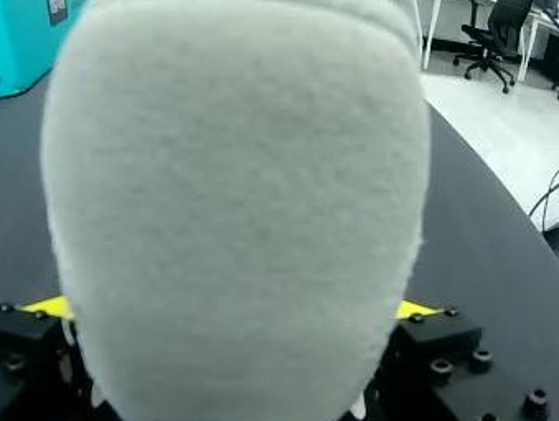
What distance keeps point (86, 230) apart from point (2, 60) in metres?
0.347

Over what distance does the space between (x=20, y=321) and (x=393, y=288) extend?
7.9 cm

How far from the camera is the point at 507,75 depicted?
8.642 feet

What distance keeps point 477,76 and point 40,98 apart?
3.346 meters

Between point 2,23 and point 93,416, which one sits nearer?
point 93,416

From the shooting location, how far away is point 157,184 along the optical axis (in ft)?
0.141

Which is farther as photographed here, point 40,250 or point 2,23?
point 2,23

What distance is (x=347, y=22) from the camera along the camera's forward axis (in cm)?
4.1

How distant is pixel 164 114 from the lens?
0.040 m

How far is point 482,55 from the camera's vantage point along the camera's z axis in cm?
277.5

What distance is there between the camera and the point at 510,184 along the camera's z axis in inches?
58.40

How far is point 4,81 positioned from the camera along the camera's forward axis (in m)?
0.256

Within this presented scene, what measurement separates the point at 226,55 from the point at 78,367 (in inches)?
3.45

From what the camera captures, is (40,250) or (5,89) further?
(5,89)

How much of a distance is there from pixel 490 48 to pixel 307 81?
10.659ft

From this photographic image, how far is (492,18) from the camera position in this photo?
2167 mm

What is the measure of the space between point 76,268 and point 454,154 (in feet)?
0.841

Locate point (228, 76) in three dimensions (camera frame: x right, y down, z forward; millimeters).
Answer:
(-6, -16, 40)

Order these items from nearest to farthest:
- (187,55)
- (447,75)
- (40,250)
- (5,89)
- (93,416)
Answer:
(187,55) → (93,416) → (40,250) → (5,89) → (447,75)

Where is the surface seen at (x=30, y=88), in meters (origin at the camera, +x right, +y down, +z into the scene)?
(-0.265, -0.127, 0.285)

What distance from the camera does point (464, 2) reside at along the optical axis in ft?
8.785

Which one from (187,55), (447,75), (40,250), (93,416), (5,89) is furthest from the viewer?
(447,75)

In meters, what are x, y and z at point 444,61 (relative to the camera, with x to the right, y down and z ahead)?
(1.628, -1.337, 2.834)
